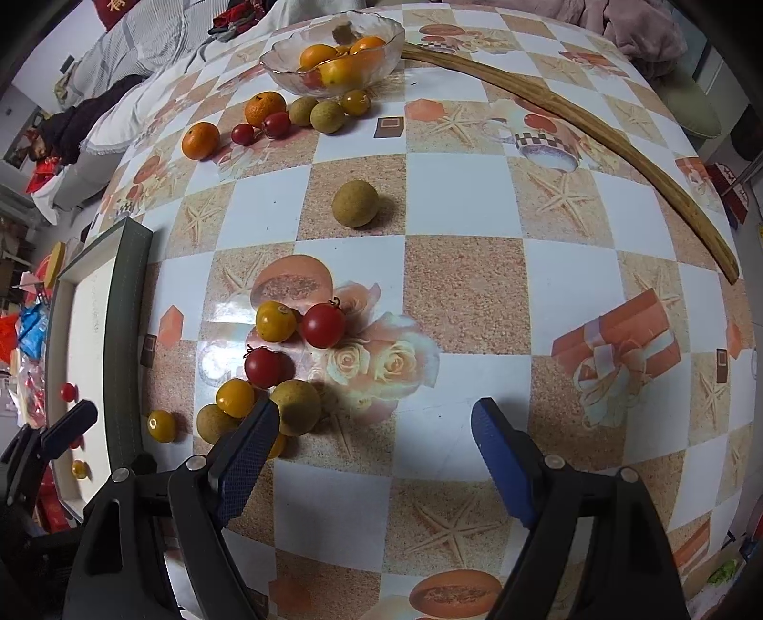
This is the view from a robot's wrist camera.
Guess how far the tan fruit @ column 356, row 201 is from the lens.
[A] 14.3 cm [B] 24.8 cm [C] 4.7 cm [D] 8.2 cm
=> [A] 14.3 cm
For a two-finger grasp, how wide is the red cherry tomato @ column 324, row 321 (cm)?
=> 2.2 cm.
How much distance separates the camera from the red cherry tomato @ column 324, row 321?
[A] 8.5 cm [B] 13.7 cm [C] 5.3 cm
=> [B] 13.7 cm
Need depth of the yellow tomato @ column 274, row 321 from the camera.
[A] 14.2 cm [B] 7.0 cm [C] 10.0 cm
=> [A] 14.2 cm
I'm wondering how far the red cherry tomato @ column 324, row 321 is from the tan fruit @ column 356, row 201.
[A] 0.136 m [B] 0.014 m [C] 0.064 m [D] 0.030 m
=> [C] 0.064 m
